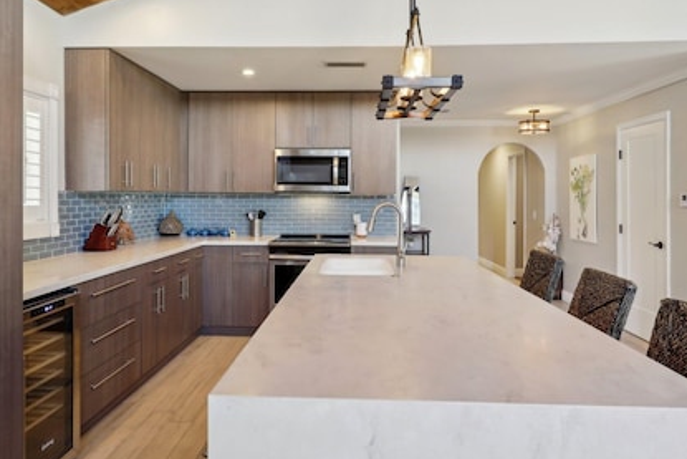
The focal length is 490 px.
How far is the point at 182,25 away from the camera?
3344 mm

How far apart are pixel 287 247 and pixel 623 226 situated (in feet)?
11.3

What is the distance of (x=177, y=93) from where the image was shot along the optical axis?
4652 mm

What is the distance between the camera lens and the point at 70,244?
3514 mm

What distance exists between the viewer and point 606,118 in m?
5.47

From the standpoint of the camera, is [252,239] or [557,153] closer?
[252,239]

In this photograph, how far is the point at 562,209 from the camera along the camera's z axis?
6725 mm

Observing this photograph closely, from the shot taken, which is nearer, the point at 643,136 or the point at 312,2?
the point at 312,2

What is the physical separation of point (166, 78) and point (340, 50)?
1750mm

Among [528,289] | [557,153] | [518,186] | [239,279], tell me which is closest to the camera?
[528,289]

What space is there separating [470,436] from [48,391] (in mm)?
2085

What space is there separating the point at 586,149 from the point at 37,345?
233 inches

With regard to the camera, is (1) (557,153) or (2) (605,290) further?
(1) (557,153)

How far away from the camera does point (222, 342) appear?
4.47 meters

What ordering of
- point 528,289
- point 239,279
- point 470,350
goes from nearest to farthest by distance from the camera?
point 470,350
point 528,289
point 239,279

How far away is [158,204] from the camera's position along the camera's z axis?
193 inches

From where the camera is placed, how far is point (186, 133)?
188 inches

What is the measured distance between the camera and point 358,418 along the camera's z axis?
1.05m

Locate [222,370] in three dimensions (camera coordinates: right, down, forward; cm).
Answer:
(-91, 104, 378)

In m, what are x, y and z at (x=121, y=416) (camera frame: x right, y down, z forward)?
(-1.34, 1.12, 3.04)

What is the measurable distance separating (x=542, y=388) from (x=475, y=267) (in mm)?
1790

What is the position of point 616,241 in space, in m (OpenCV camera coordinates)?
(2.85, 0.10, 5.30)

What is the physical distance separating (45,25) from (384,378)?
339cm
